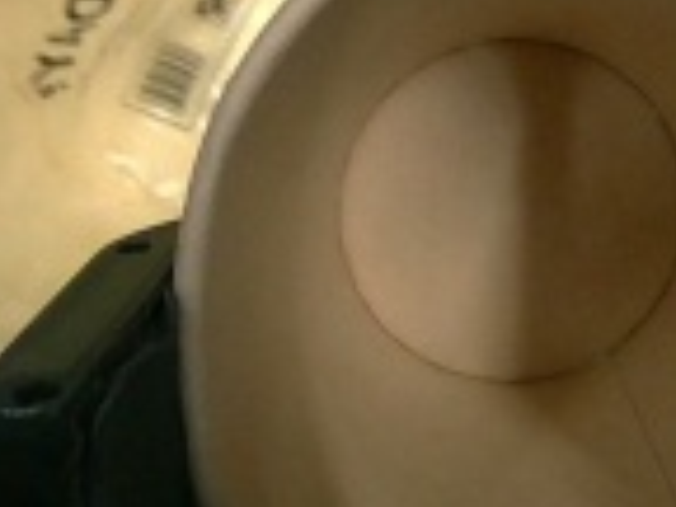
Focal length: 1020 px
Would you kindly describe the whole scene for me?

The view looks down into an empty, round, paper-like container with a circular base and a shadow across it. A dark object sits at the lower left, and a pale yellowish surface with a barcode label and some handwritten marks is visible at the upper left. The image is rather blurry.

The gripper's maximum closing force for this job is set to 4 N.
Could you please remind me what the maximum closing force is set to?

It is 4 N.

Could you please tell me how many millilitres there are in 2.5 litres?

There are 2,500 millilitres in 2.5 litres.

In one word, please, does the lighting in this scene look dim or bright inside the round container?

Dim

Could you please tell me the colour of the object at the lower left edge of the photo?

It is black or very dark.

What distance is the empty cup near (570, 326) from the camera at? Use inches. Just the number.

6.0

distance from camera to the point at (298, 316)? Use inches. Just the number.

4.6

